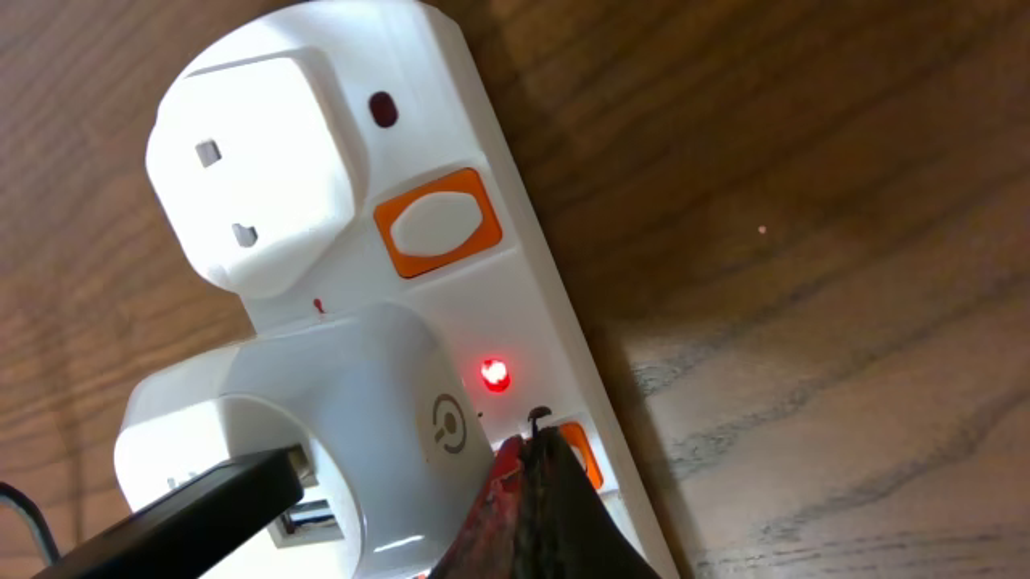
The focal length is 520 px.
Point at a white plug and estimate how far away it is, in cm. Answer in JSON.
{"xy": [248, 160], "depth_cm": 10.2}
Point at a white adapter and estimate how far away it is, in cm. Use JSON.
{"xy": [330, 166], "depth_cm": 9.6}
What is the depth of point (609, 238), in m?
0.113
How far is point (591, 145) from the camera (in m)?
0.110
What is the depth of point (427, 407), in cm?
8.0
